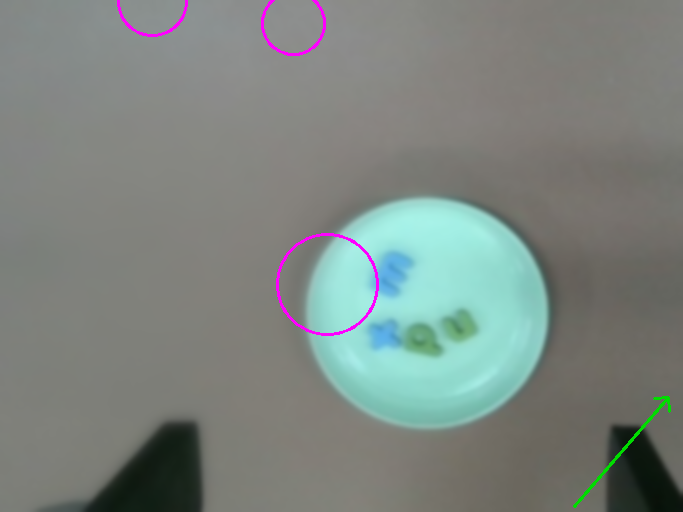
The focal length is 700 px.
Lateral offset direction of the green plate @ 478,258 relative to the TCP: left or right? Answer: right
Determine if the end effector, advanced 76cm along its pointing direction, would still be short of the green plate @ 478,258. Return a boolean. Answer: false
